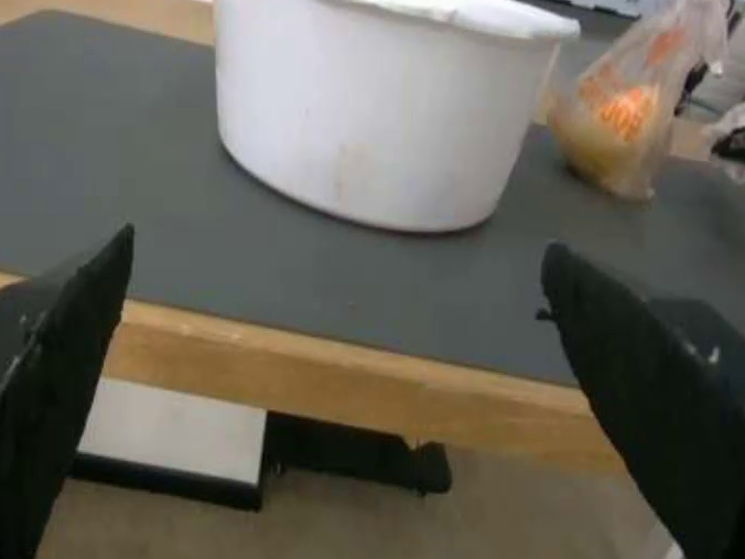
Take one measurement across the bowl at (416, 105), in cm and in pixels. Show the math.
True span ≈ 18.2 cm
Endpoints: (215, 54), (526, 133)
Span in pixels = √((526 − 215)² + (133 − 54)²) = 321 px
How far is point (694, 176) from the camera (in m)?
0.528
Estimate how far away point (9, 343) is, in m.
0.086
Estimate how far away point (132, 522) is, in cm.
109.5
